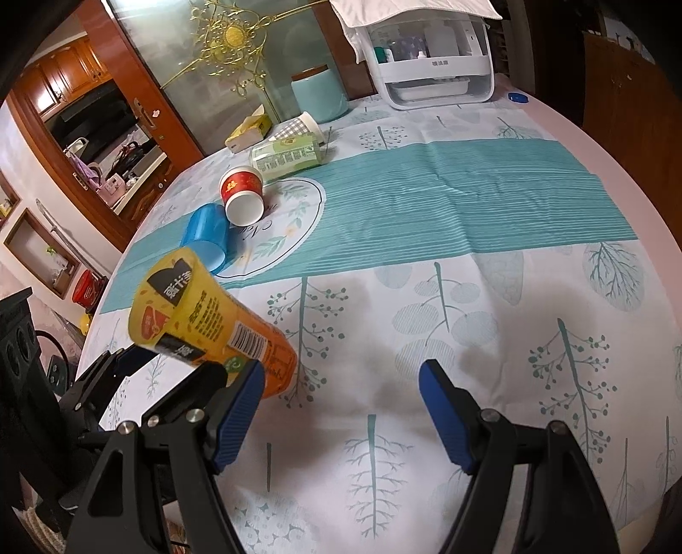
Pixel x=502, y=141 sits 29.3 cm from the camera.
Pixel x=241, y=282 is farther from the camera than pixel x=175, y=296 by 13.4 cm.
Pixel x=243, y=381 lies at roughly 9.6 cm from the camera.
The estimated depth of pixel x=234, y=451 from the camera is 7.4 cm.
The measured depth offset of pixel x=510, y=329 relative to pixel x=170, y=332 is 6.4 cm.
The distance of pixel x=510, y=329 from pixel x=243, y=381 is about 18.3 cm.
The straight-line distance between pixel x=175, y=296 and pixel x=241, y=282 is 13.5 cm.
